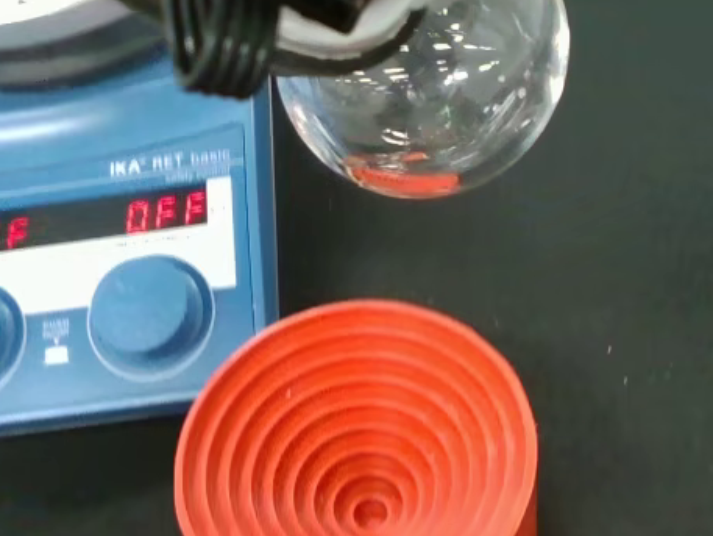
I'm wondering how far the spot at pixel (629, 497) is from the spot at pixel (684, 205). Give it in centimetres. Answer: Approx. 12.5 cm
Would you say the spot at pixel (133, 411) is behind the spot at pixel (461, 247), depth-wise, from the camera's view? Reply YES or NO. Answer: NO
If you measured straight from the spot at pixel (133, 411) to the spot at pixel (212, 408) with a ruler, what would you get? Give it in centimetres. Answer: Approx. 4.8 cm
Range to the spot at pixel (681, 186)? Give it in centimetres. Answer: Approx. 36.8 cm
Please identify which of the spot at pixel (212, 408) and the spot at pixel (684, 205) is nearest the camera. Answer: The spot at pixel (212, 408)
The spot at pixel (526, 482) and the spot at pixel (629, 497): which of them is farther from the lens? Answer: The spot at pixel (629, 497)
